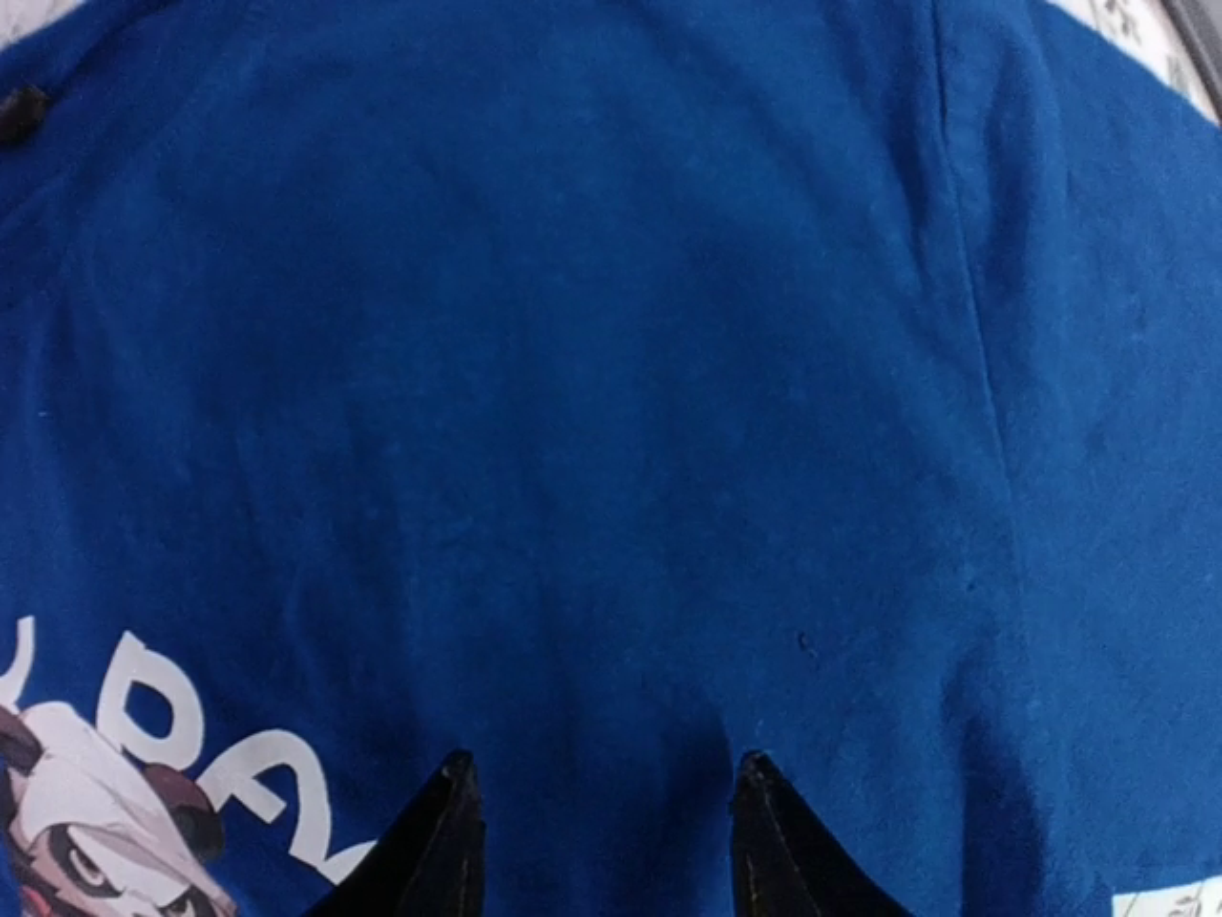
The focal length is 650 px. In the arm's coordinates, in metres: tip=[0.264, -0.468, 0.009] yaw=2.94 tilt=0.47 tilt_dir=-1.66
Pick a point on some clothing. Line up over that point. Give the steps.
Clothing: at (608, 400)
Going straight down, the gripper lands at: (608, 769)
Gap right in the picture ≈ -0.001 m
Gap up in the picture ≈ 0.060 m
Picture right, in the arm's axes = (cos(yaw), sin(yaw)) = (cos(2.94), sin(2.94)) = (-0.980, 0.200)
Picture up, in the arm's axes = (-sin(yaw), cos(yaw)) = (-0.200, -0.980)
Move = gap right * picture right + gap up * picture up = -0.001 * (-0.980, 0.200) + 0.060 * (-0.200, -0.980) = (-0.011, -0.059) m
Goal = tip + move = (0.264, -0.468) + (-0.011, -0.059) = (0.253, -0.527) m
Distance to move = sqrt((-0.011)^2 + (-0.059)^2) = 0.060 m
Lined up before the move (within 0.02 m)? 0.060 >= 0.02, so no
